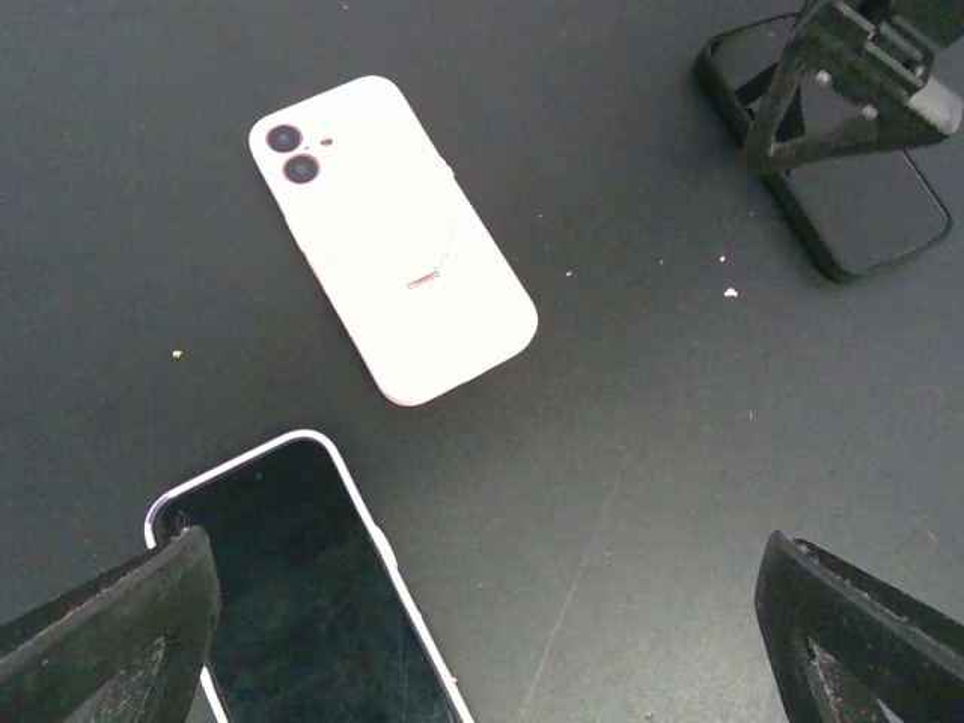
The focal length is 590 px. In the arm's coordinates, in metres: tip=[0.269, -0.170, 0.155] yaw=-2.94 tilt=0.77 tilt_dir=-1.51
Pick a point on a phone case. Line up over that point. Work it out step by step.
Phone case: at (380, 541)
Going straight down, the gripper lands at: (439, 563)
Error right in the image: about -0.023 m
Error up in the image: about 0.008 m
Image right, in the arm's axes = (cos(yaw), sin(yaw)) = (cos(-2.94), sin(-2.94)) = (-0.980, -0.200)
Image up, in the arm's axes = (-sin(yaw), cos(yaw)) = (0.200, -0.980)
Move = error right * image right + error up * image up = -0.023 * (-0.980, -0.200) + 0.008 * (0.200, -0.980) = (0.024, -0.003) m
Target = tip + move = (0.269, -0.170) + (0.024, -0.003) = (0.293, -0.173) m
Distance to move = sqrt(0.024^2 + (-0.003)^2) = 0.024 m
Lined up to begin with (within 0.02 m)? 0.024 >= 0.02, so no
